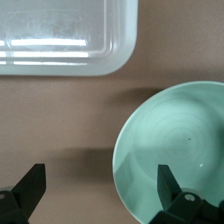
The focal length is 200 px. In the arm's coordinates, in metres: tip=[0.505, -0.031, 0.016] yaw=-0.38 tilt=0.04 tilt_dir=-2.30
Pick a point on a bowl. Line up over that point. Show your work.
Bowl: at (200, 140)
Where the gripper would land: (103, 165)
Error right in the image ≈ 0.089 m
Error up in the image ≈ 0.024 m
Image right, in the arm's axes = (cos(yaw), sin(yaw)) = (cos(-0.38), sin(-0.38)) = (0.929, -0.371)
Image up, in the arm's axes = (-sin(yaw), cos(yaw)) = (0.371, 0.929)
Move = error right · image right + error up · image up = 0.089 · (0.929, -0.371) + 0.024 · (0.371, 0.929) = (0.092, -0.011) m
Goal = tip + move = (0.505, -0.031) + (0.092, -0.011) = (0.597, -0.042) m
Distance to move = √(0.092² + (-0.011)²) = 0.093 m
Lined up before moving (within 0.02 m)? 0.093 ≥ 0.02, so no
